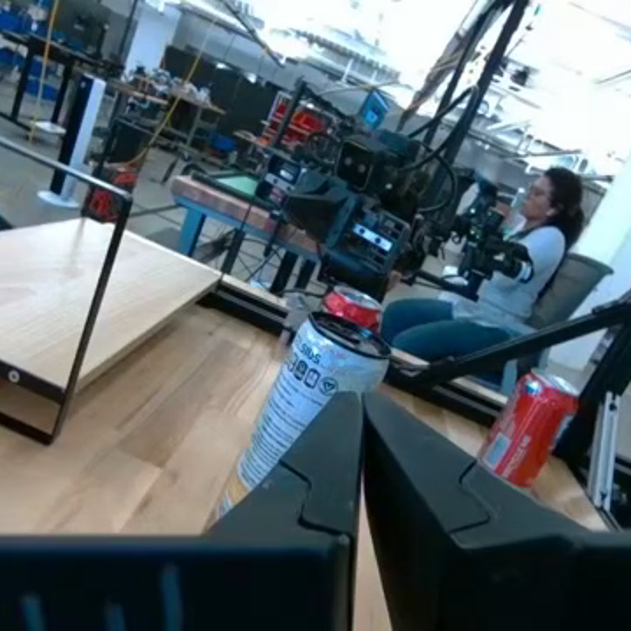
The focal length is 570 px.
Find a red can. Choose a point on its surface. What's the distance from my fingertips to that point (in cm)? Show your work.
Where the fingertips would meet: at (363, 420), depth ≈ 11.0 cm
Red can: at (538, 412), depth ≈ 58.7 cm
Forward = object depth - fingertip depth = 58.7 - 11.0 = 47.7 cm
Right of the fingertips ≈ 22.6 cm
Down from the fingertips ≈ 7.6 cm
Total distance = sqrt(forward^2 + right^2 + down^2) = sqrt(47.7^2 + 22.6^2 + 7.6^2) = 53.3 cm
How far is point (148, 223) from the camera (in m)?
3.632
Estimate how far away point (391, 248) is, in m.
0.577
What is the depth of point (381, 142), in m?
0.617
